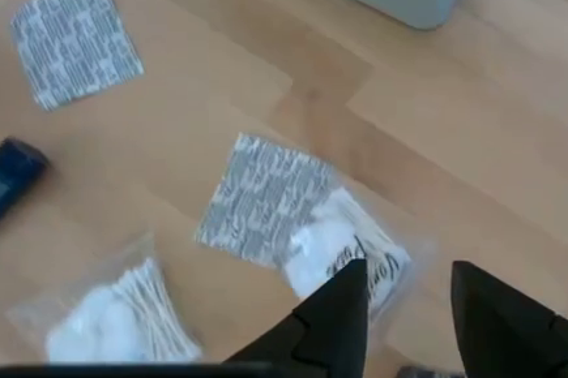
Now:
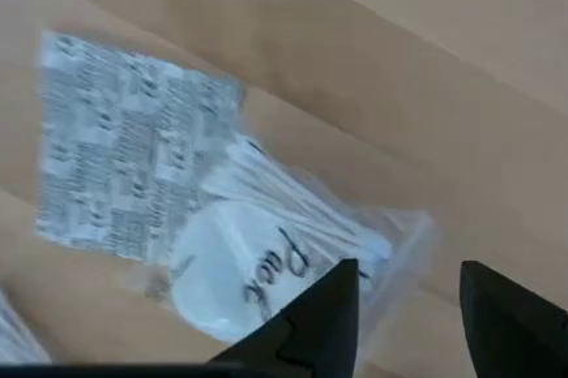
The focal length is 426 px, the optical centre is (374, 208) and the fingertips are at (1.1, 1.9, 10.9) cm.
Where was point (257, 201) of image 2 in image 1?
[343, 219]
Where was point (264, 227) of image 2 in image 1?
[345, 234]
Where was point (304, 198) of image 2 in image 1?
[368, 222]
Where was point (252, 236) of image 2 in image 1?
[337, 239]
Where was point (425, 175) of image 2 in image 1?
[428, 223]
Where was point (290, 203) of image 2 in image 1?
[360, 224]
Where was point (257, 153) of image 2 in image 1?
[348, 194]
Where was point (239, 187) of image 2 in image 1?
[333, 212]
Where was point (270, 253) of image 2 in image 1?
[346, 249]
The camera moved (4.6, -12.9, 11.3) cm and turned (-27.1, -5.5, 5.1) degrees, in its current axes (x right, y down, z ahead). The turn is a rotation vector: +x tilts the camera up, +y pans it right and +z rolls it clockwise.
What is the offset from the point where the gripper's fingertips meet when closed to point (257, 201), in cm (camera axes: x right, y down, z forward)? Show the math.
Match in image 1: (343, 219)
Lens distortion: small
Without the rotation = (343, 219) rotated by (27.1, 5.5, -5.1) degrees = (375, 5)
Shift in y = 5 - 201 = -196 px
Pixels from centre = 5 - 208 = -203 px
Depth = (focal length * move down - pixels from centre * move ahead) / shift = (426 * (-12.9) - (-203) * 11.3) / (-196) = (-5495.4 - (-2293.9)) / (-196) = -3201.5 / (-196) = 16.3 cm
Right of the camera = (x - centre x) * depth / focal length = (257 - 374) * 16.3 / 426 = -4.5 cm
Down from the camera = (y - centre y) * depth / focal length = (201 - 208) * 16.3 / 426 = -0.3 cm
Offset = (right, down, depth) - fingertips = (-4.5, -0.3, 16.3) - (1.1, 1.9, 10.9) = (-5.6, -2.2, 5.4) cm
Would the fingertips close on that exact spot? no
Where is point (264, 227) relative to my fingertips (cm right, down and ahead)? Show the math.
Match in image 1: (345, 234)
Lens distortion: small
Without the rotation = (345, 234) rotated by (27.1, 5.5, -5.1) degrees = (379, 23)
Shift in y = 23 - 227 = -204 px
Pixels from centre = 23 - 208 = -185 px
Depth = (focal length * move down - pixels from centre * move ahead) / shift = (426 * (-12.9) - (-185) * 11.3) / (-204) = (-5495.4 - (-2090.5)) / (-204) = -3404.9 / (-204) = 16.7 cm
Right of the camera = (x - centre x) * depth / focal length = (264 - 374) * 16.7 / 426 = -4.3 cm
Down from the camera = (y - centre y) * depth / focal length = (227 - 208) * 16.7 / 426 = 0.7 cm
Offset = (right, down, depth) - fingertips = (-4.3, 0.7, 16.7) - (1.1, 1.9, 10.9) = (-5.4, -1.2, 5.8) cm
Would the fingertips close on that exact spot? no
